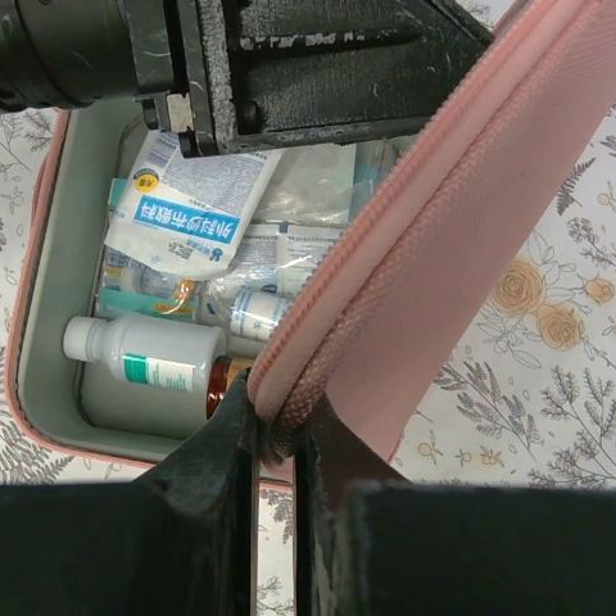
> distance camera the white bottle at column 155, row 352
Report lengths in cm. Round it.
34cm.
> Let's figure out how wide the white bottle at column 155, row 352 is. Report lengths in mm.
42mm.
